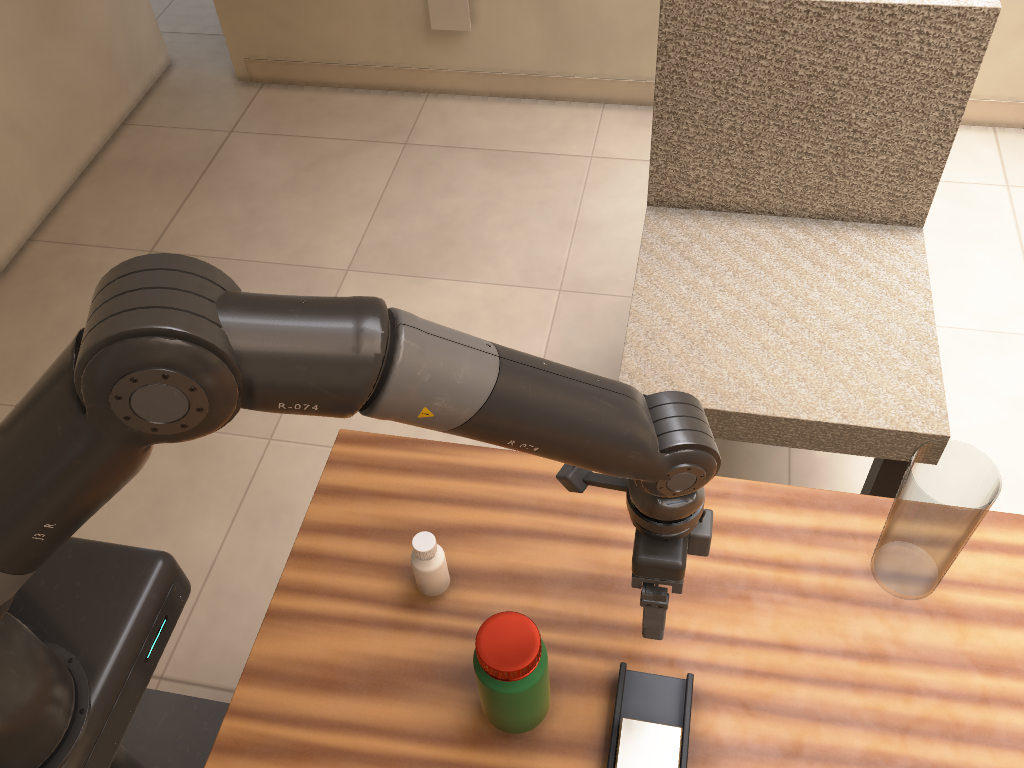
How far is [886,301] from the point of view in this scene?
5.546 ft

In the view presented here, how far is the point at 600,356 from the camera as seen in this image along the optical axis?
231.7 centimetres

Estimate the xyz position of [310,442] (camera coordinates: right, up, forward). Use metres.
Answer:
(-0.476, -0.138, 2.190)

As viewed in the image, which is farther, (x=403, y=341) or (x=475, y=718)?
(x=475, y=718)

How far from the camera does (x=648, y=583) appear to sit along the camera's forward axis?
33.41 inches

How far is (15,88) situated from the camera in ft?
8.645

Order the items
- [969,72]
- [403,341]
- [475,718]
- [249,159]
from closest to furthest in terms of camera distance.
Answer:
[403,341] → [475,718] → [969,72] → [249,159]

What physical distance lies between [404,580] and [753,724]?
40.8cm

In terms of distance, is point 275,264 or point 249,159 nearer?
point 275,264

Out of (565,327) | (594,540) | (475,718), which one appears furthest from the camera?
(565,327)

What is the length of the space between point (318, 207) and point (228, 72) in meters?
0.907

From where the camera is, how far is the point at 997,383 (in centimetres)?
218.9

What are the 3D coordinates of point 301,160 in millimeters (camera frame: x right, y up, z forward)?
(-667, 708, 2937)

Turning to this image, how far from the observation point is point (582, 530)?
1098mm

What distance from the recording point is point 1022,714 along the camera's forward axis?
36.57 inches

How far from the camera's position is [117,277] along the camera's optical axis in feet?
1.963

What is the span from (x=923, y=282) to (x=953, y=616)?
2.911ft

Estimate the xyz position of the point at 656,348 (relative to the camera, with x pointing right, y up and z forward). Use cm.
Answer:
(25.7, 6.3, 164.7)

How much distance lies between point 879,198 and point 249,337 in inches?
59.58

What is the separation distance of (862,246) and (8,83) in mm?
2320

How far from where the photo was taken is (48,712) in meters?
0.885

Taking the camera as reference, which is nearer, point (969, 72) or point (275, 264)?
point (969, 72)

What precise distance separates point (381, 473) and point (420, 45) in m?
2.225
